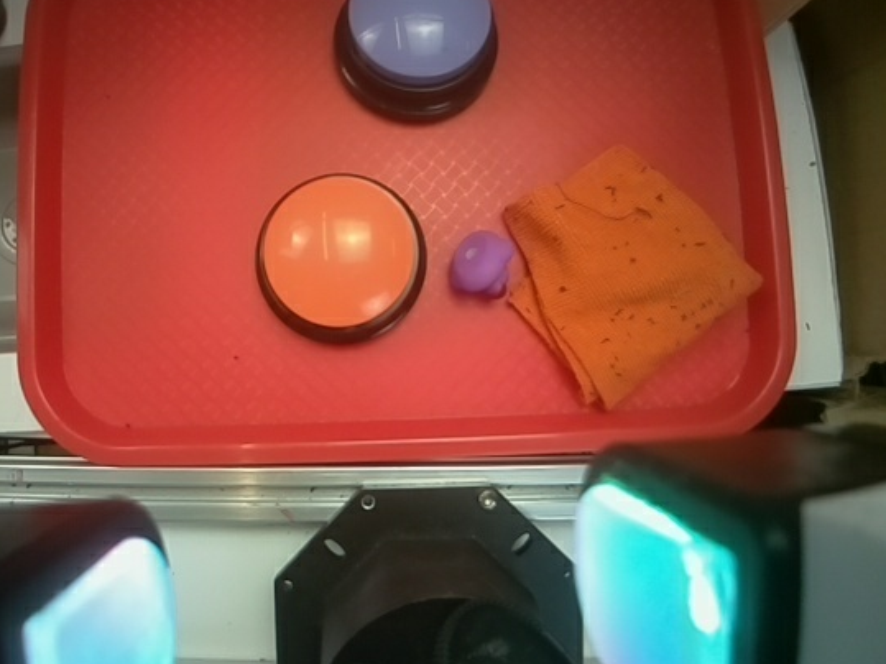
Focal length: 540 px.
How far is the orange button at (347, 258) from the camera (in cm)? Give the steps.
Actual size ≈ 7.9 cm
Edges: (257, 258), (424, 258)
Apparent size = 424 - 257 = 167 px
Distance = focal length · actual size / apparent size = 540 · 7.9 / 167 = 25.5 cm
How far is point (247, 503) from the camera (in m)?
0.275
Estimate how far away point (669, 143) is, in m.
0.294
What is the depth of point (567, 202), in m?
0.266
